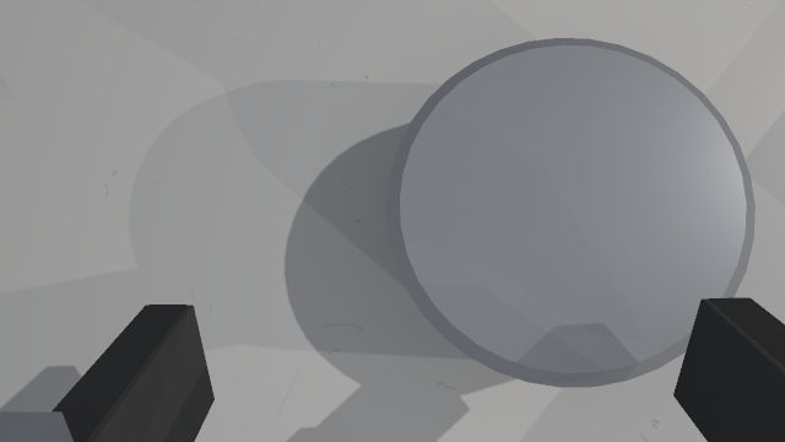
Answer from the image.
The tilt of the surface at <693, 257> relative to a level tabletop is 0 degrees.
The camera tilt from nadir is 11 degrees.
